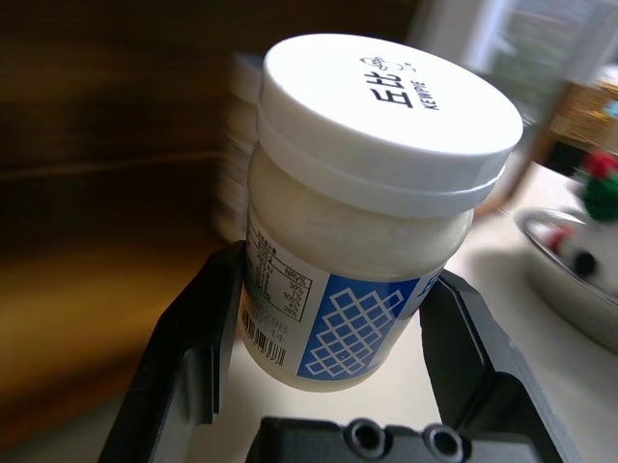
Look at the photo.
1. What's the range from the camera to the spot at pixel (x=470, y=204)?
~0.067 m
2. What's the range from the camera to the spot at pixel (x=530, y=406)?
~0.066 m
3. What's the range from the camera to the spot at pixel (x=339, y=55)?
~0.078 m
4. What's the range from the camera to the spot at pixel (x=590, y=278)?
~0.254 m
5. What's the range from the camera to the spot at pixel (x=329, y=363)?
~0.098 m
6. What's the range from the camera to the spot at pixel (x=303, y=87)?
~0.064 m
